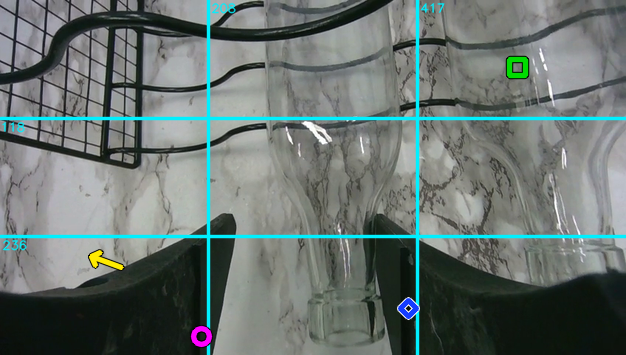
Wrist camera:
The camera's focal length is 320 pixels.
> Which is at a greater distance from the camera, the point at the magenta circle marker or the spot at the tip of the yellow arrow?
the spot at the tip of the yellow arrow
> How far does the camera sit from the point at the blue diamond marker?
3.6 in
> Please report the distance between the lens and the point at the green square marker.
6.5 in
